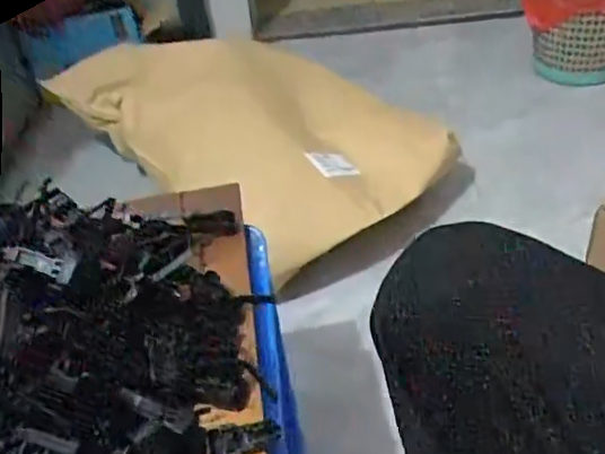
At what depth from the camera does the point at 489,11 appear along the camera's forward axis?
1.54 m

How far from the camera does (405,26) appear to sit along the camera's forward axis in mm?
1573

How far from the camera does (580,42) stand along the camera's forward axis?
4.133 ft

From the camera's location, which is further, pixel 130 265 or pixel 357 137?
pixel 357 137

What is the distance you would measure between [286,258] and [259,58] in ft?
1.38

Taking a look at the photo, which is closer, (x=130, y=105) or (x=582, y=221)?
(x=582, y=221)

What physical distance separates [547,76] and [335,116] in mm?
601

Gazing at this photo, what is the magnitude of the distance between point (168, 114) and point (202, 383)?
75.0 centimetres

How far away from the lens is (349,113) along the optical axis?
1.03 meters

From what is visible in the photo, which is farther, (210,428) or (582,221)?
(582,221)

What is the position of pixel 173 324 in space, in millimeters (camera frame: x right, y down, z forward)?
(-91, 69, 454)

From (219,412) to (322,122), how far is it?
67.8 centimetres

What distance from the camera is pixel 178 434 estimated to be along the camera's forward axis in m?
0.41

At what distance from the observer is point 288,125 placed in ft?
3.37

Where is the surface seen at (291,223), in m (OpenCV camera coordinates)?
(-0.016, -0.006, 0.975)

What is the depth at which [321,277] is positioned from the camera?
0.97 m

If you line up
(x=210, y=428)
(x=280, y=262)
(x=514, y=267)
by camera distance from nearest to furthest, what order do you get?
(x=514, y=267) → (x=210, y=428) → (x=280, y=262)

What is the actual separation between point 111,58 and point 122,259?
30.18 inches

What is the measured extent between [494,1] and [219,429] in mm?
1338

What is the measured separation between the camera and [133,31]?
4.737 ft

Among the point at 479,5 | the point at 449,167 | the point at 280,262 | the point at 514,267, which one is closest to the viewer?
the point at 514,267

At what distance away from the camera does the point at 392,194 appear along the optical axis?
101.5 cm

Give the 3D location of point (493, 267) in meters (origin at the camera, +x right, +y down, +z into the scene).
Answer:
(0.109, 0.023, 0.368)
